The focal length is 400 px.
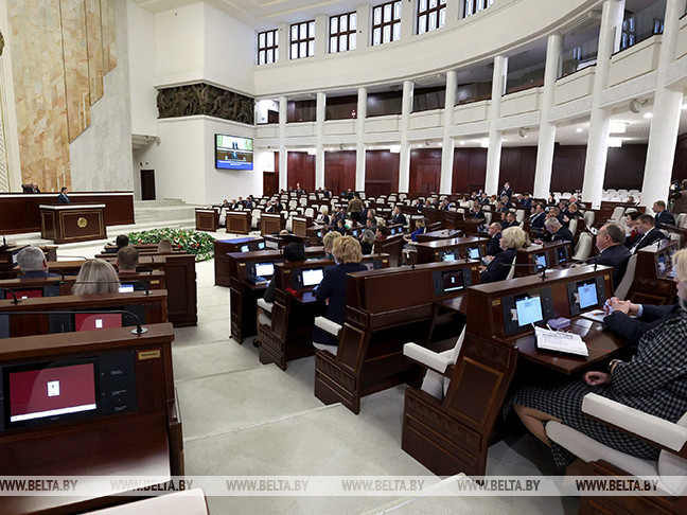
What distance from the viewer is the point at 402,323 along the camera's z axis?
3.38m

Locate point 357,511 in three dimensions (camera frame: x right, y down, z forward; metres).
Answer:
(0.07, 1.40, 2.23)

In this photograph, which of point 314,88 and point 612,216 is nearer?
point 612,216

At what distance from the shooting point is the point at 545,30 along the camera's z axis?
40.4 feet

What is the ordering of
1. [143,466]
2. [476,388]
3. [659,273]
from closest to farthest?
[143,466]
[476,388]
[659,273]

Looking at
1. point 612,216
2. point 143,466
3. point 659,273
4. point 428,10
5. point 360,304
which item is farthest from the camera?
point 428,10

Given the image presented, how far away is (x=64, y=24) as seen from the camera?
42.7ft

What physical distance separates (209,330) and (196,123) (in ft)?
48.5

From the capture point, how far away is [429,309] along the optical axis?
3.62 metres

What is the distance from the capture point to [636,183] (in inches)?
738

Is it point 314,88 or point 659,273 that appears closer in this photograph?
point 659,273

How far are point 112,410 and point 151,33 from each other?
20.4m

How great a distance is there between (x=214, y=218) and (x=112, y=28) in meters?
8.35

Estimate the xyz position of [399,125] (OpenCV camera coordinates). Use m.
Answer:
(2.54, -6.13, 18.92)

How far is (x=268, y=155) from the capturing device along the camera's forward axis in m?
23.2

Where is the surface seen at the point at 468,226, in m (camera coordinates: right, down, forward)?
(3.21, -0.81, 10.65)

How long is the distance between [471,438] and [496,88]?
1495cm

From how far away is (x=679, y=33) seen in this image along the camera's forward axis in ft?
26.4

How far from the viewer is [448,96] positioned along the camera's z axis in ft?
54.4

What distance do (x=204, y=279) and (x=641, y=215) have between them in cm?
745

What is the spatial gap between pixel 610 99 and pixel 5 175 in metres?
16.9

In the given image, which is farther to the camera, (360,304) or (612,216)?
(612,216)

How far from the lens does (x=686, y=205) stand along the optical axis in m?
9.86
